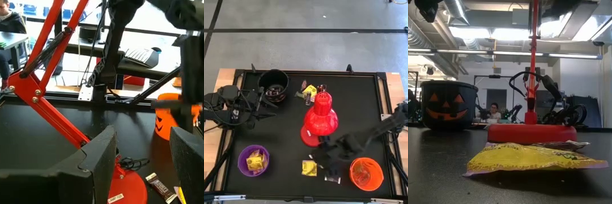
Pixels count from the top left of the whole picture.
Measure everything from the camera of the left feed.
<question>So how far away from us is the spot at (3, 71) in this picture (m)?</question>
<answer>2.35</answer>
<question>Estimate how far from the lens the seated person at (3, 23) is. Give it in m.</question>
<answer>2.47</answer>
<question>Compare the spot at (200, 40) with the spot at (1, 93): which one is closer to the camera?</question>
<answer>spot at (200, 40)</answer>
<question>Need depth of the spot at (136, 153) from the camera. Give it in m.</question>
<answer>0.52</answer>
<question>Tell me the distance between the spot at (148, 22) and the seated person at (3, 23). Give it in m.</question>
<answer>2.29</answer>
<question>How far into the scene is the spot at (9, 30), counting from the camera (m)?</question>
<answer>2.50</answer>
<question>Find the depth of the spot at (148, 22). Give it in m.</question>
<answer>3.29</answer>
